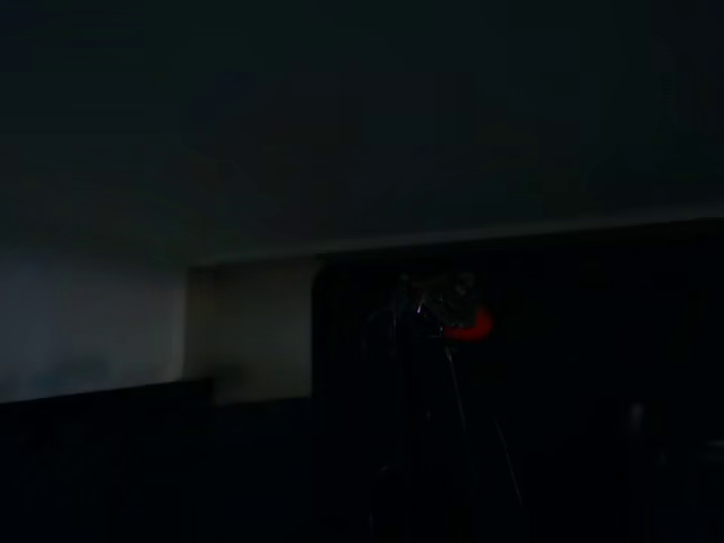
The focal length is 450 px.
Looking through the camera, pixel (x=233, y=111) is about 232 mm away.
